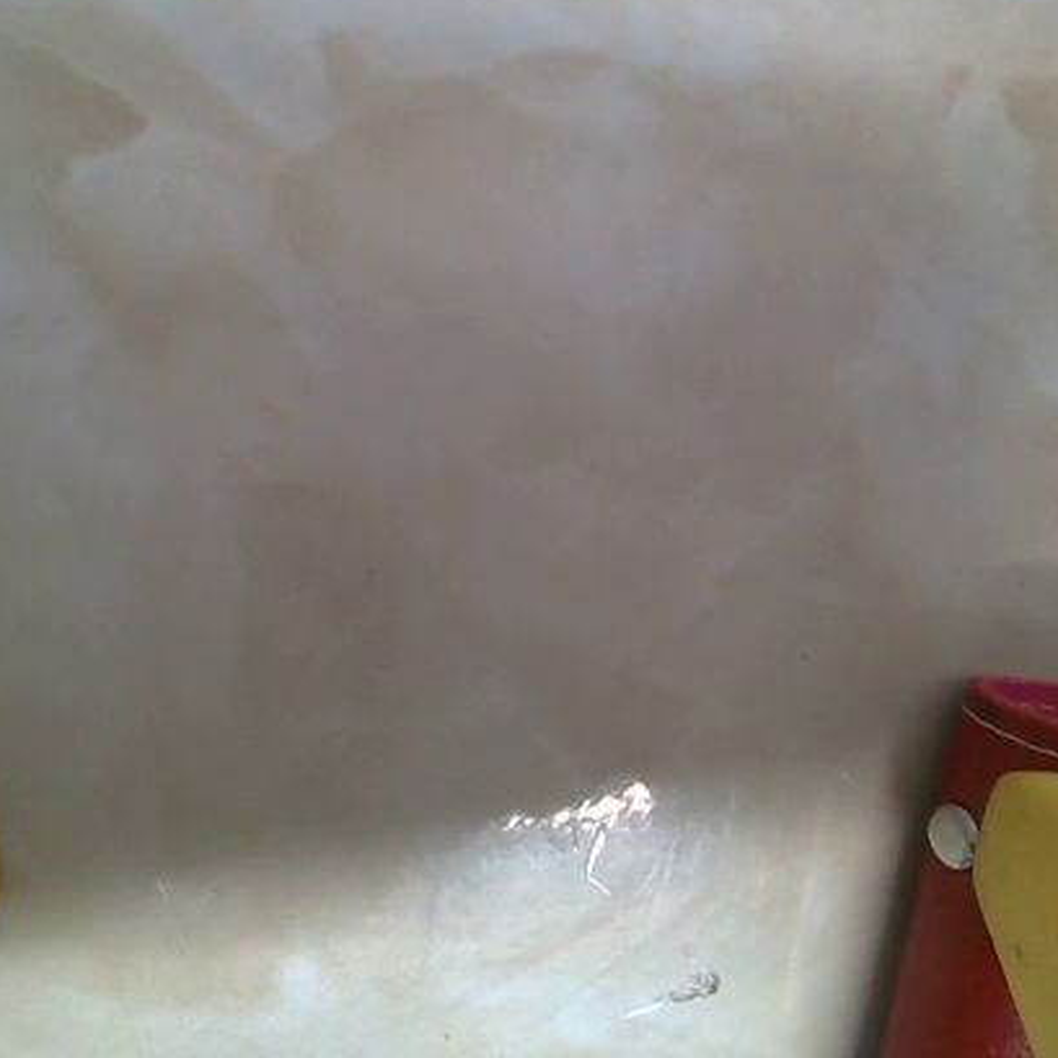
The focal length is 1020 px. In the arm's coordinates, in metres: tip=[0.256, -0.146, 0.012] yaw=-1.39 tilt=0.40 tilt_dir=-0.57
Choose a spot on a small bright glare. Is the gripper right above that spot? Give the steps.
Small bright glare: pixel (578, 813)
Spot straight below the gripper: (454, 774)
Offset right in the picture ~ 0.013 m
Offset up in the picture ~ -0.005 m
Picture right, in the arm's axes = (cos(yaw), sin(yaw)) = (cos(-1.39), sin(-1.39)) = (0.180, -0.984)
Picture up, in the arm's axes = (-sin(yaw), cos(yaw)) = (0.984, 0.180)
Move = offset right * picture right + offset up * picture up = 0.013 * (0.180, -0.984) + (-0.005) * (0.984, 0.180) = (-0.003, -0.014) m
New position = tip + move = (0.256, -0.146) + (-0.003, -0.014) = (0.253, -0.160) m
Distance to move = sqrt((-0.003)**2 + (-0.014)**2) = 0.014 m
Lined up (within 0.02 m)? 0.014 < 0.02, so yes
